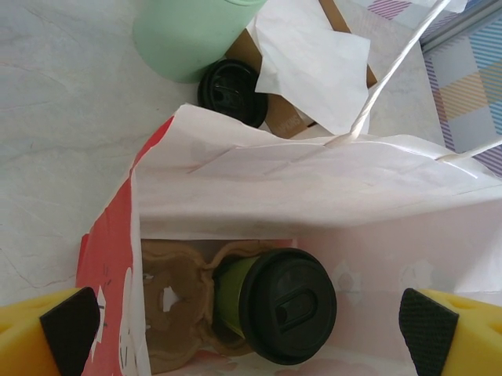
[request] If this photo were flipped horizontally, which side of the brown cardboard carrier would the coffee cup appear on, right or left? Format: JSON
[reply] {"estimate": "left"}
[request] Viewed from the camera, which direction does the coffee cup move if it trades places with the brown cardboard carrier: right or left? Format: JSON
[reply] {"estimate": "left"}
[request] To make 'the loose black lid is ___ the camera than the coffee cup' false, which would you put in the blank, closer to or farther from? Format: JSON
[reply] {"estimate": "closer to"}
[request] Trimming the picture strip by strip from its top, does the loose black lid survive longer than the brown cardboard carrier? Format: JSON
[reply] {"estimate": "no"}
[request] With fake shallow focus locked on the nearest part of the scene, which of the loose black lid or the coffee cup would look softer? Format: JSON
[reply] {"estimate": "the loose black lid"}
